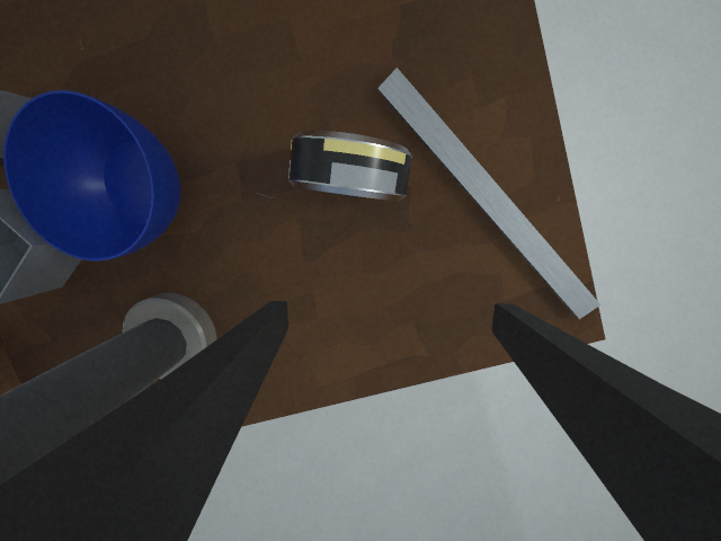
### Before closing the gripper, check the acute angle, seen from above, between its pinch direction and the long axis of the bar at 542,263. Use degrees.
46°

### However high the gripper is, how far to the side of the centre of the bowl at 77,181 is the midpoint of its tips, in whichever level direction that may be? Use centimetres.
24.2 cm

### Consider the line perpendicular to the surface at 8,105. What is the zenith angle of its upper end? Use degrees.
90°

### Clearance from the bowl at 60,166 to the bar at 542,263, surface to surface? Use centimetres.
17.4 cm

